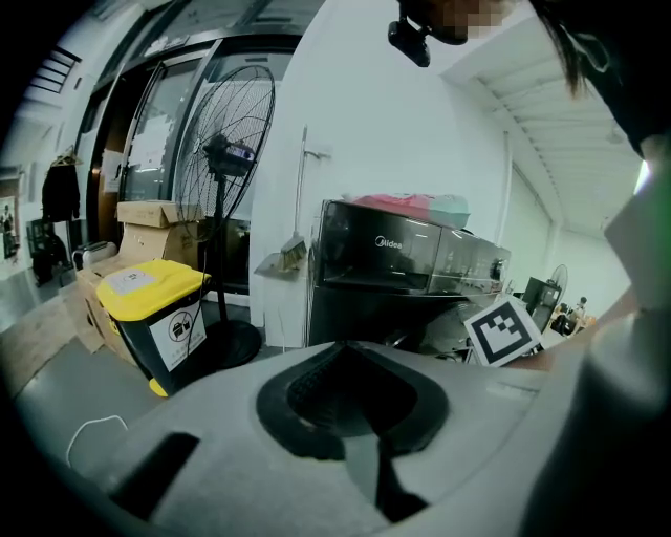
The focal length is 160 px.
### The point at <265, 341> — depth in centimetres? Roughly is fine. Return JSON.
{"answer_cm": 93}

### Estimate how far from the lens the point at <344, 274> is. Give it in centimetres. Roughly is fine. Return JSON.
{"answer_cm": 25}

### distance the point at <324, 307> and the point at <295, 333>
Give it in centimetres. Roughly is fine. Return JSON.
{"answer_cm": 79}

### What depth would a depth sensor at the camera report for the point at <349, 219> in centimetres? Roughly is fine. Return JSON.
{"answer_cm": 23}

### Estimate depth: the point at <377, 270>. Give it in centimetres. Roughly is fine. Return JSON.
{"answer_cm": 25}

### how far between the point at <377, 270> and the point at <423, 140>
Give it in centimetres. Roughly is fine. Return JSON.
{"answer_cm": 123}

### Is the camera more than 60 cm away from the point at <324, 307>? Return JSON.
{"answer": false}

